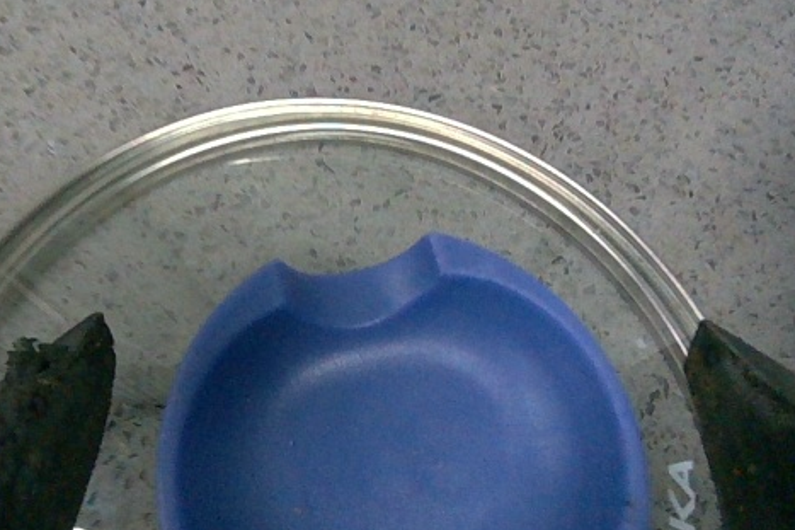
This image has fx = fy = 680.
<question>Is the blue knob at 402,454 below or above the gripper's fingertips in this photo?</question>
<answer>below</answer>
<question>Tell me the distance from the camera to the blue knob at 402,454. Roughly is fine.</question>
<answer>9 centimeters</answer>
